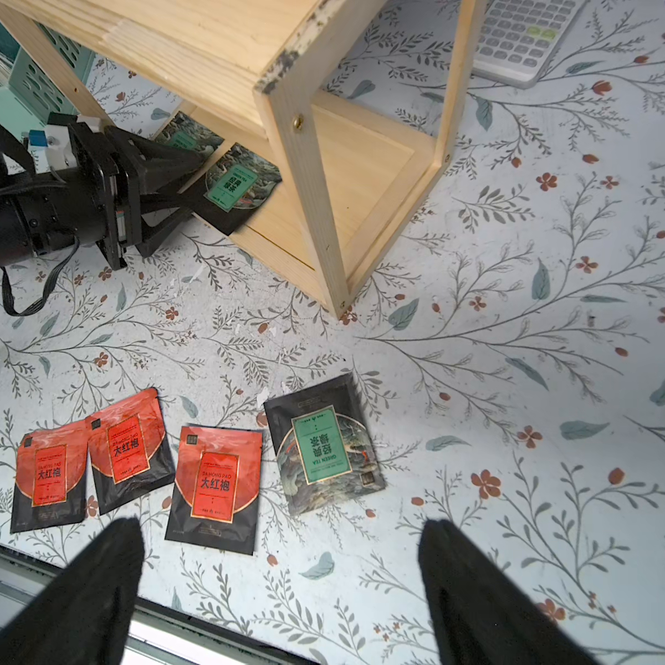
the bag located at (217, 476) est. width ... 76 mm
